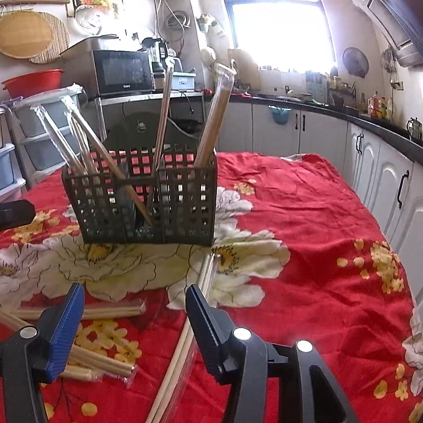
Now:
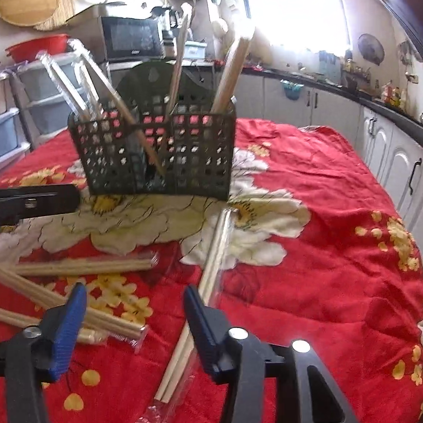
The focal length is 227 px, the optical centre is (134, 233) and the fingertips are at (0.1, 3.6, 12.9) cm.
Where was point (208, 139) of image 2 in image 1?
[192, 191]
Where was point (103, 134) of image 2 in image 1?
[95, 188]
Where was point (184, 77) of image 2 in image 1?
[170, 127]
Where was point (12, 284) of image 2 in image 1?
[14, 326]
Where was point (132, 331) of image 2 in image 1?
[124, 370]
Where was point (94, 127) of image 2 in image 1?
[86, 181]
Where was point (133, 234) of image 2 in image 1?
[124, 282]
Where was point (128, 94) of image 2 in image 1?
[118, 142]
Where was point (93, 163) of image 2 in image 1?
[86, 213]
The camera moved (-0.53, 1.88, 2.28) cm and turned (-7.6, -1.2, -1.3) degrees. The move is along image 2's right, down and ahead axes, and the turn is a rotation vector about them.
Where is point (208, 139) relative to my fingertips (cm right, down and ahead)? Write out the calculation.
Same point in image 1: (192, 191)
Lens distortion: too large to triangulate
Estimated depth ≈ 19.9 cm
Right of the camera ≈ 7.2 cm
Down from the camera ≈ -9.2 cm
From the fingertips = (right, down, depth) − fingertips = (7.2, -9.2, 19.9) − (0.1, 3.6, 12.9) = (7.1, -12.8, 7.0) cm
Between the fingers? no
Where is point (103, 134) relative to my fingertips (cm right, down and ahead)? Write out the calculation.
Same point in image 1: (95, 188)
Lens distortion: too large to triangulate
Estimated depth ≈ 22.4 cm
Right of the camera ≈ -3.4 cm
Down from the camera ≈ -10.6 cm
From the fingertips = (right, down, depth) − fingertips = (-3.4, -10.6, 22.4) − (0.1, 3.6, 12.9) = (-3.5, -14.2, 9.5) cm
Between the fingers? no
